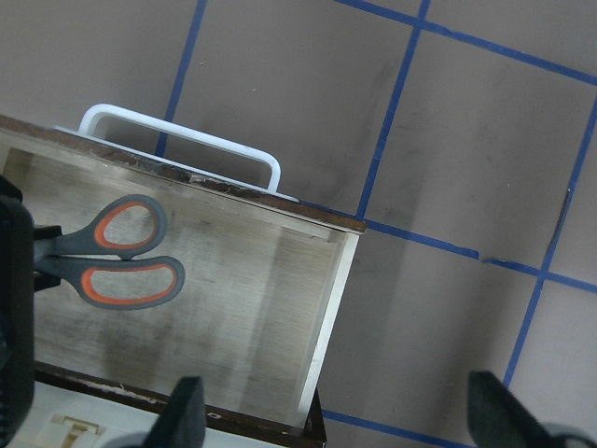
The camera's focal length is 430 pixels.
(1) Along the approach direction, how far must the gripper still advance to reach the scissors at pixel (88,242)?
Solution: 10.8 cm.
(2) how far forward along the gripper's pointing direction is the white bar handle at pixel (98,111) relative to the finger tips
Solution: 20.5 cm.
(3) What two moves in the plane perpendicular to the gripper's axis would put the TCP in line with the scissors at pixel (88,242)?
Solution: 14.2 cm left and 3.8 cm up.
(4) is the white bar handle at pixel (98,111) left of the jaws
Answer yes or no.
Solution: Yes.
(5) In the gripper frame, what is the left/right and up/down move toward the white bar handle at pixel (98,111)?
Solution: 17.8 cm left and 13.2 cm up.
